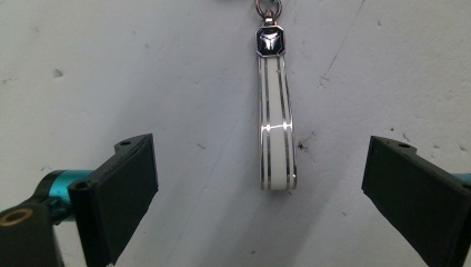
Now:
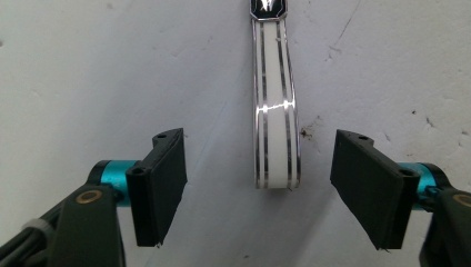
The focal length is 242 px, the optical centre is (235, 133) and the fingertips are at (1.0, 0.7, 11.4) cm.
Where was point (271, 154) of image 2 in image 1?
[272, 163]
